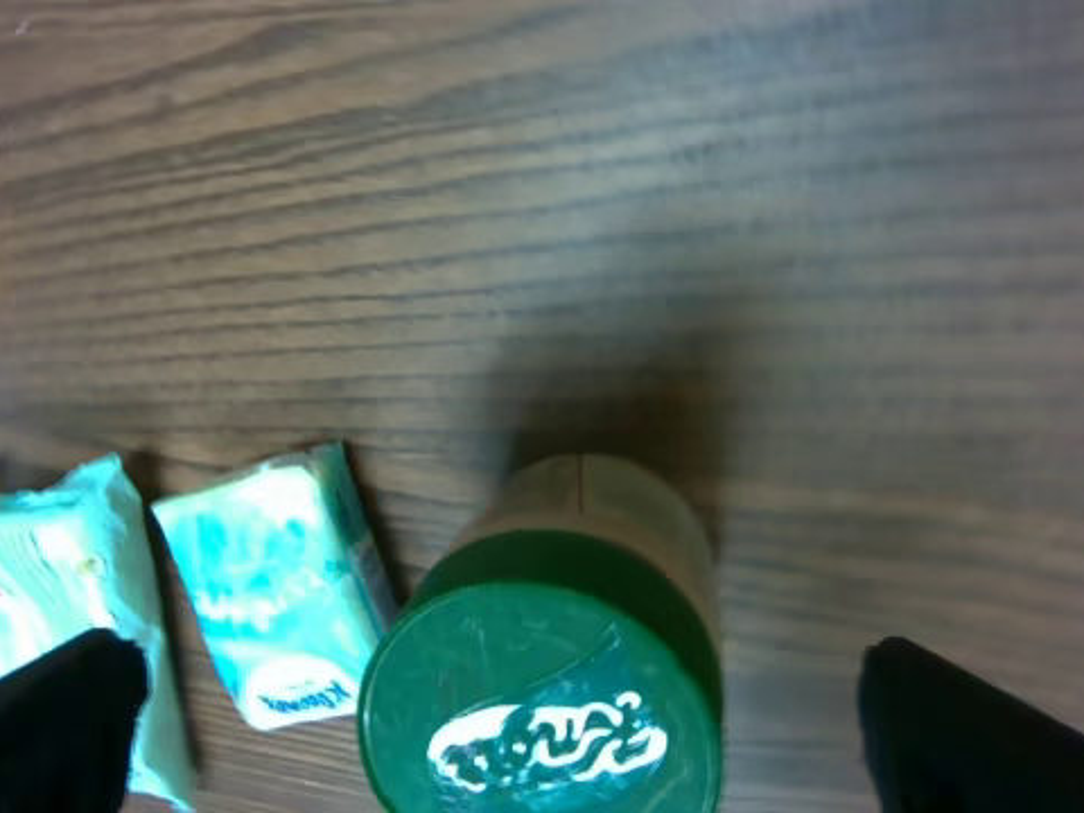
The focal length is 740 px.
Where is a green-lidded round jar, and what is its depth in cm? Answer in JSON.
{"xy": [538, 707], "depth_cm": 12.3}
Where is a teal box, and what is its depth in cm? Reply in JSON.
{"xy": [267, 534], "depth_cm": 19.6}
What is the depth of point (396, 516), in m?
0.217
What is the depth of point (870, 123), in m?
0.170
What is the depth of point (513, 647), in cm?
12.3
